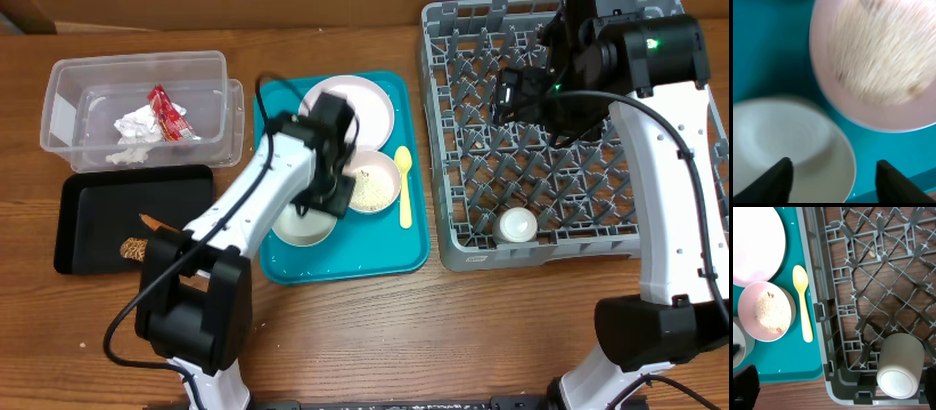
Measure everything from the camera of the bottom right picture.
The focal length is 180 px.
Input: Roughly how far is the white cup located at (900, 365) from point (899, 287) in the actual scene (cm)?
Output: About 14.3cm
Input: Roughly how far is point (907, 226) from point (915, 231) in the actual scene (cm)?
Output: About 1.8cm
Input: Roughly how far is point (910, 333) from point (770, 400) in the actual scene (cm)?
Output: About 36.9cm
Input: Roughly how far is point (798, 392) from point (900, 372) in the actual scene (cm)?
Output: About 27.6cm
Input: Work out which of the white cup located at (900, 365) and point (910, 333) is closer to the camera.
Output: The white cup located at (900, 365)
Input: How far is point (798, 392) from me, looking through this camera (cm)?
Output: About 42.7cm
